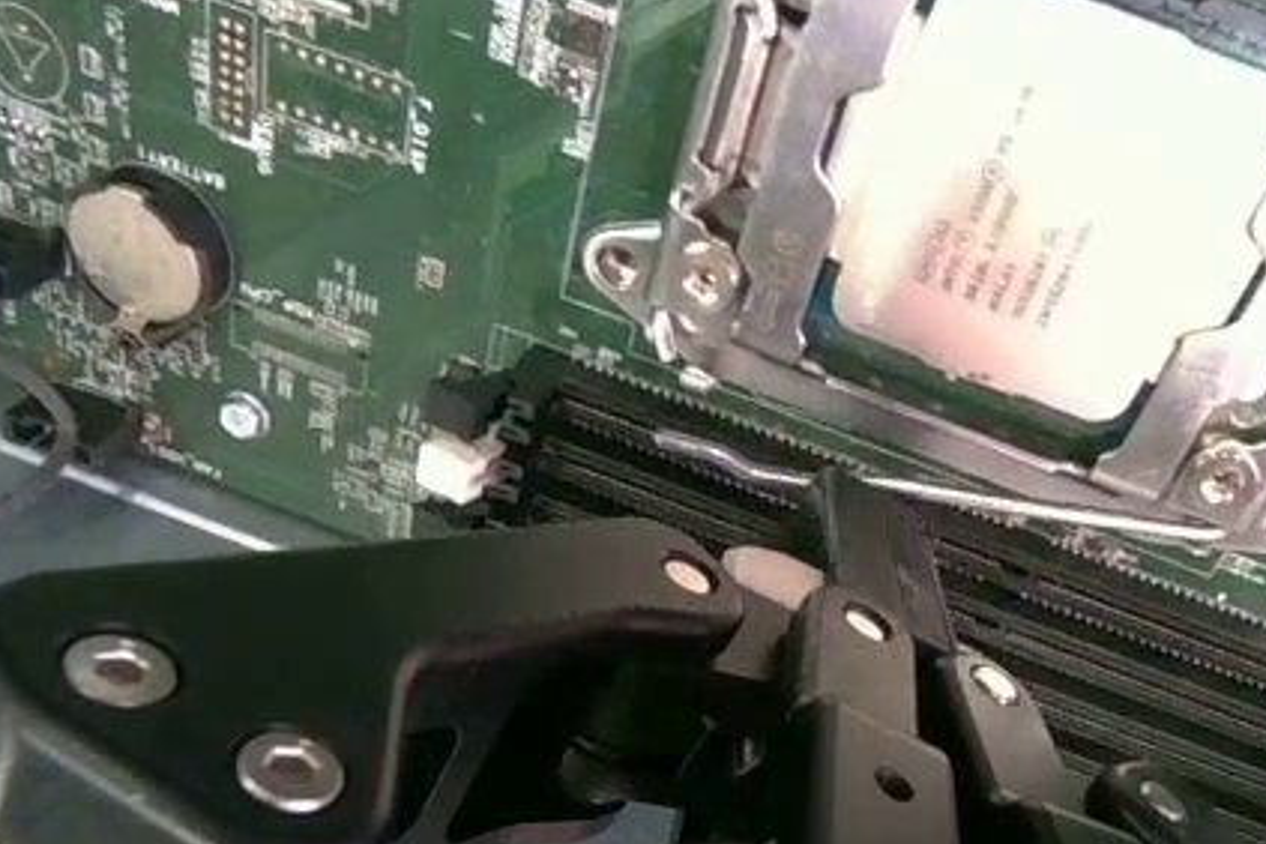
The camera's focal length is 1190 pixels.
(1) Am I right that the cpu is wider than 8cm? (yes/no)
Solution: No
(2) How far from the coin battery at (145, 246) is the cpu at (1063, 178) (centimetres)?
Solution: Approx. 12.5cm
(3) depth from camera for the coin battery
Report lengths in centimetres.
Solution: Approx. 16.4cm
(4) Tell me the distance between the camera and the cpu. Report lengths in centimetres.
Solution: Approx. 13.1cm
